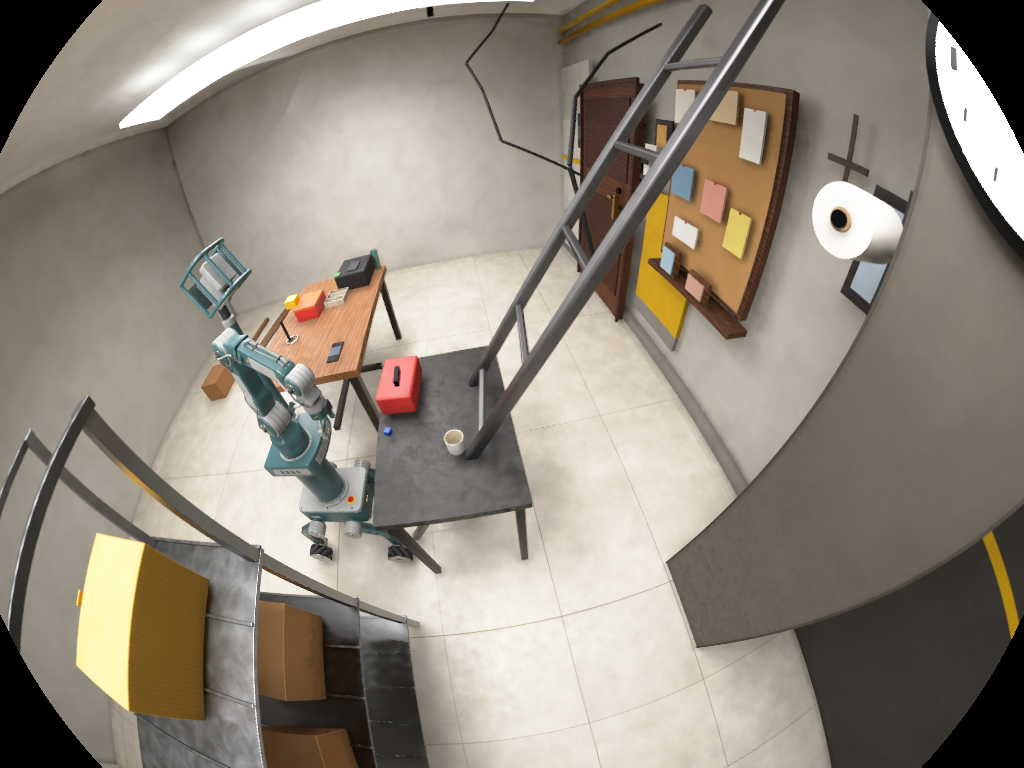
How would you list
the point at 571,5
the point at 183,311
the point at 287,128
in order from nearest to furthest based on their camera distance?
the point at 571,5
the point at 287,128
the point at 183,311

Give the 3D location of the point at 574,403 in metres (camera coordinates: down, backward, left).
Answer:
(0.139, -2.381, -0.445)

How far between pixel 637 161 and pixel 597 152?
0.666 metres

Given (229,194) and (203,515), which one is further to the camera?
(229,194)

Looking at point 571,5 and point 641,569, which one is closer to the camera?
point 641,569

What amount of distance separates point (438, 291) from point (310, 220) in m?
2.020

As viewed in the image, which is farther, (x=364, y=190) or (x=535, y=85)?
(x=364, y=190)

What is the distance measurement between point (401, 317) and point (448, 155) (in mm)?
2027

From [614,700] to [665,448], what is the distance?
1557 mm

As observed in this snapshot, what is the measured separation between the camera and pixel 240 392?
2.698 m

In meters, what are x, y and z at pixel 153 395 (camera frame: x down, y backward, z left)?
(0.125, -2.186, 3.900)

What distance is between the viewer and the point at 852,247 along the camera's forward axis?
424 mm

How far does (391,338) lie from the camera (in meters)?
3.084

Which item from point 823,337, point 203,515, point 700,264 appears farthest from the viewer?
point 700,264

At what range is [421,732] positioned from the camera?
832mm

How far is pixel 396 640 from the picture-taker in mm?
1147

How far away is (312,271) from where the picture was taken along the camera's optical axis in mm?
3889

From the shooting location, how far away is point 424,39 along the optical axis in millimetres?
2203

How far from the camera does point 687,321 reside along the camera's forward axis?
2151 millimetres

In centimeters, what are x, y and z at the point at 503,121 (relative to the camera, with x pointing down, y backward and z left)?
(-304.2, -310.0, 9.8)

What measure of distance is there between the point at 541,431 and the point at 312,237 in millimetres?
3797

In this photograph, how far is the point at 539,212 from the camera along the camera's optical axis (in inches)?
158.05

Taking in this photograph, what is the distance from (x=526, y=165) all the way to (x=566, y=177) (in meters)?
0.517
